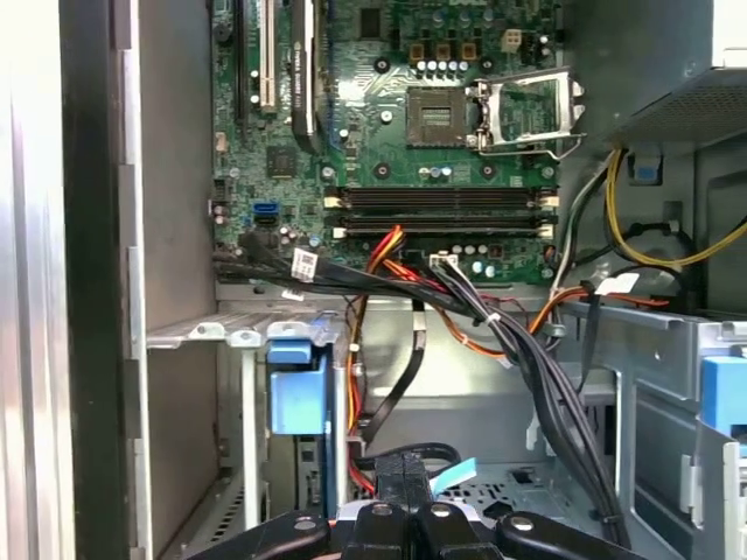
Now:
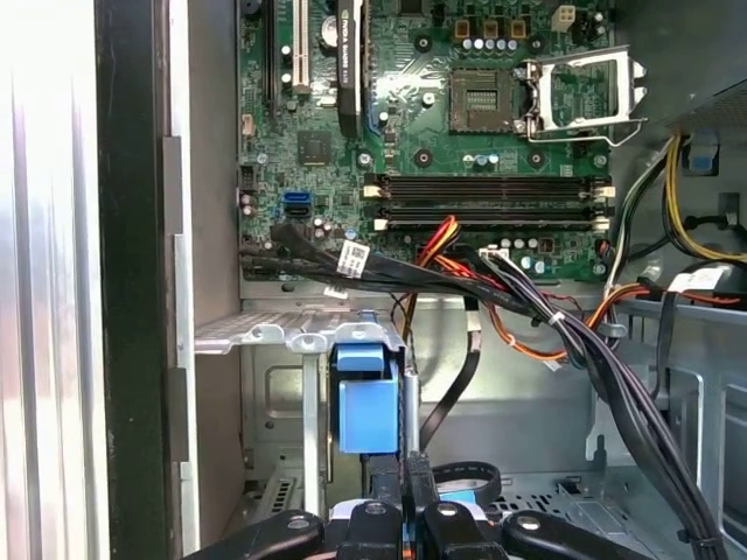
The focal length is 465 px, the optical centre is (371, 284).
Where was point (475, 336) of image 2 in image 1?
[420, 335]
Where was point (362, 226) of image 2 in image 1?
[326, 234]
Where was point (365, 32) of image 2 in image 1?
[317, 60]
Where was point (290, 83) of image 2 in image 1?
[258, 103]
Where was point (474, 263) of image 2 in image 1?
[421, 268]
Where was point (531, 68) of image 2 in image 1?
[482, 86]
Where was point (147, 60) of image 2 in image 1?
[103, 102]
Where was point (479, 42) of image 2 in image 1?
[432, 64]
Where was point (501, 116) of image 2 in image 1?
[454, 131]
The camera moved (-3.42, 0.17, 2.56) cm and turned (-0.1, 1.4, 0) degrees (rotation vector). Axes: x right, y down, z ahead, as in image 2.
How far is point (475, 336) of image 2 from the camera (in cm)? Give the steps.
Same point in image 1: (420, 335)
Lens distortion: small
Without the rotation = (420, 335) rotated by (0.1, -1.4, 0) degrees = (409, 334)
Disparity in x = 409 - 475 = -66 px
Pixels from centre = 409 - 371 = 38 px
Depth = (focal length * move right - pixels from centre * move ahead) / disparity = (465 * (-3.42) - 38 * 2.56) / (-66) = (-1590.3 - 97.28) / (-66) = -1687.58 / (-66) = 25.6 cm
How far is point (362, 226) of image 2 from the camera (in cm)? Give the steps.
Same point in image 1: (326, 234)
Lens distortion: small
Without the rotation = (326, 234) rotated by (0.1, -1.4, 0) degrees = (314, 233)
Disparity in x = 314 - 362 = -48 px
Pixels from centre = 314 - 371 = -57 px
Depth = (focal length * move right - pixels from centre * move ahead) / disparity = (465 * (-3.42) - (-57) * 2.56) / (-48) = (-1590.3 - (-145.92)) / (-48) = -1444.38 / (-48) = 30.1 cm
